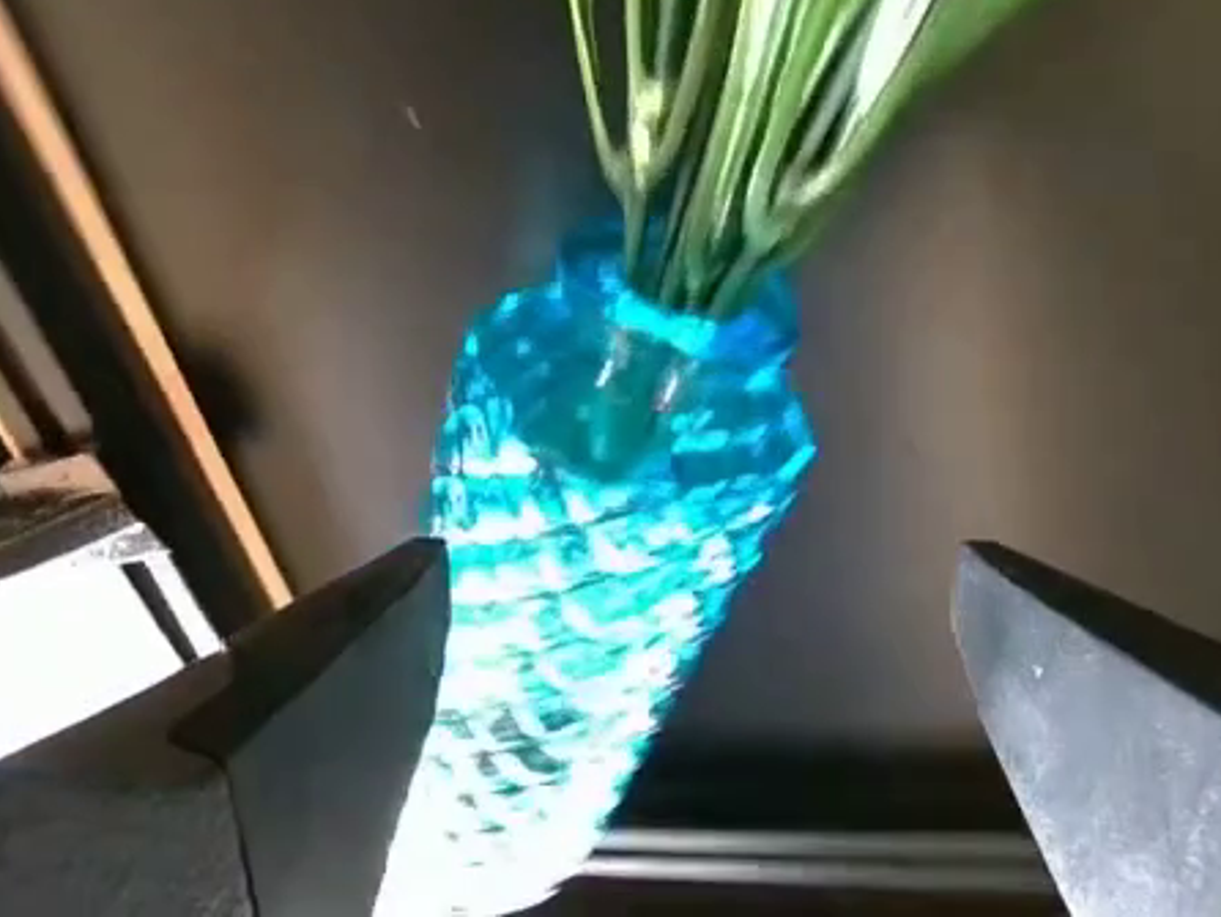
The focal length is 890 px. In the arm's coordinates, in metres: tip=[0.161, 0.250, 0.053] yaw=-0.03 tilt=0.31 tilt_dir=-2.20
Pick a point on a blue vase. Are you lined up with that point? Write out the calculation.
Blue vase: pixel (614, 524)
Going straight down, the gripper lands at: (723, 532)
Offset right in the image ≈ -0.014 m
Offset up in the image ≈ 0.002 m
Image right, in the arm's axes = (cos(yaw), sin(yaw)) = (cos(-0.03), sin(-0.03)) = (1.000, -0.030)
Image up, in the arm's axes = (-sin(yaw), cos(yaw)) = (0.030, 1.000)
Move = offset right × image right + offset up × image up = -0.014 × (1.000, -0.030) + 0.002 × (0.030, 1.000) = (-0.014, 0.002) m
Goal = tip + move = (0.161, 0.250) + (-0.014, 0.002) = (0.147, 0.252) m
Length of the move = √((-0.014)² + 0.002²) = 0.014 m
Lined up (within 0.02 m)? 0.014 < 0.02, so yes
